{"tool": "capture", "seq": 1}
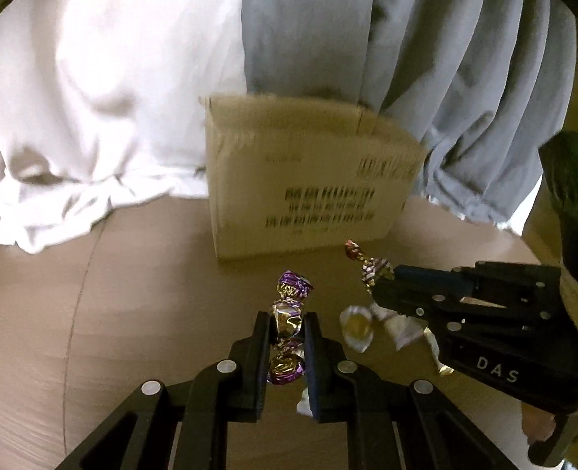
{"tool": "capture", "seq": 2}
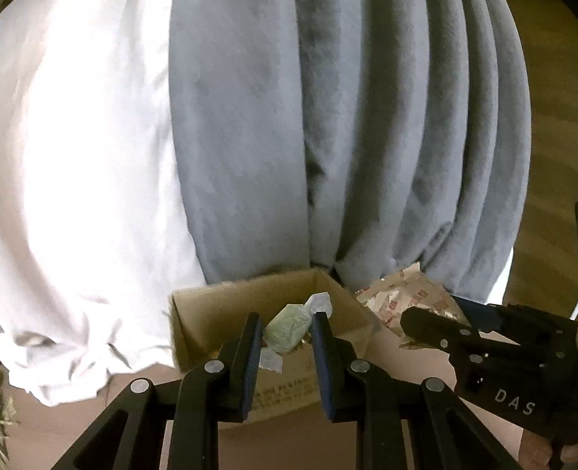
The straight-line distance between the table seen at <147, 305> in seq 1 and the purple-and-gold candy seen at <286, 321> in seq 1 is 17.8 centimeters.
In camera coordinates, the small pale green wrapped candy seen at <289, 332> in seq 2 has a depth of 11.8 centimeters.
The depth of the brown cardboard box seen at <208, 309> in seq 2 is 33.6 centimeters.
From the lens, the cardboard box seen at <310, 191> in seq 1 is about 23.7 centimeters away.
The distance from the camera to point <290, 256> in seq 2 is 35.4 centimeters.
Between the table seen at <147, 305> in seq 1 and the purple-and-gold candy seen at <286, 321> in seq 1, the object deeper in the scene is the table.
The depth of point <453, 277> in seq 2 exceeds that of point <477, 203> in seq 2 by 9.5 centimeters.
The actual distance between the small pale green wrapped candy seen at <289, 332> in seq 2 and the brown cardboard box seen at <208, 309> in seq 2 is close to 25.5 centimeters.
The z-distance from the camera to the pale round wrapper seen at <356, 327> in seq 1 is 22.9 centimeters.
